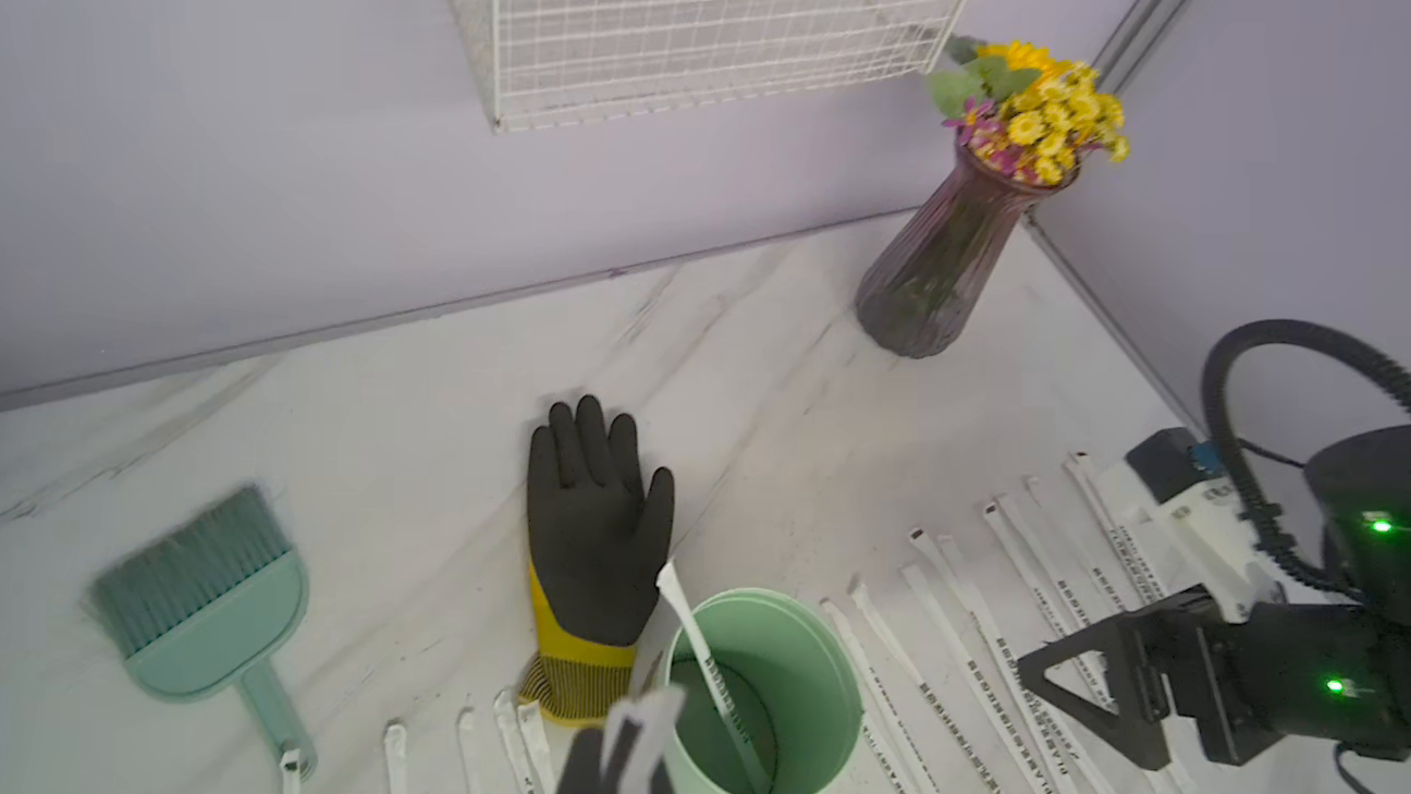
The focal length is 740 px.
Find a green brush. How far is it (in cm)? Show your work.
Pixel: (198, 605)
Edges: (167, 535), (309, 774)
Size in the image = √((309 − 167)² + (774 − 535)²) = 278 px
Physical size ≈ 18.9 cm
Distance from the camera = focal length × physical size / size in the image = 740 × 18.9 / 278 = 50.3 cm
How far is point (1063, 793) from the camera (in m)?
0.52
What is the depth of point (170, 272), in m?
0.57
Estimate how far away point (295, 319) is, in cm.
65.3
